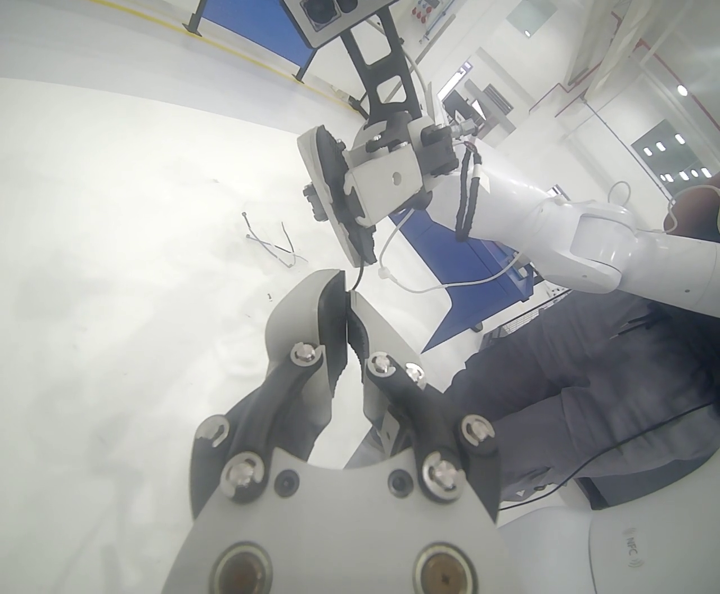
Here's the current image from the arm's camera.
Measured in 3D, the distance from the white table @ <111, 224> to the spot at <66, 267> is 68 mm.
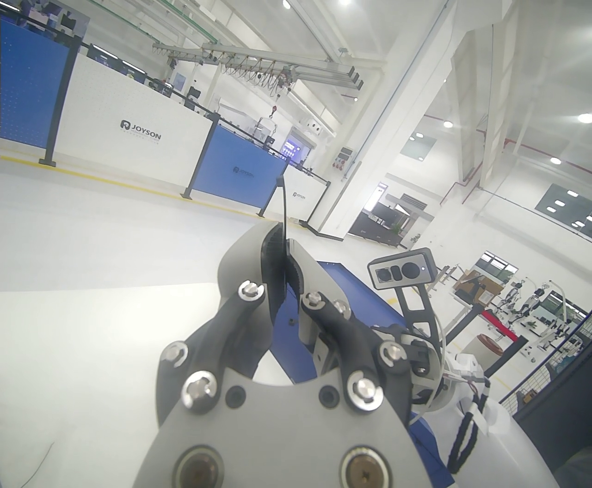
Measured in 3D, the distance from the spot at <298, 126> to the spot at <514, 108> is 4844 mm.
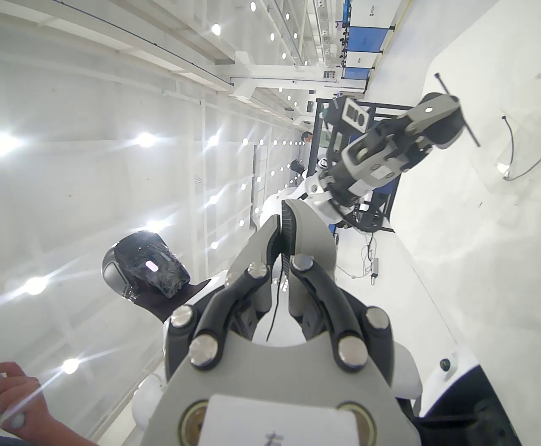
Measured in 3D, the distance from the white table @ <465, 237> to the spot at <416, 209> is 246 mm.
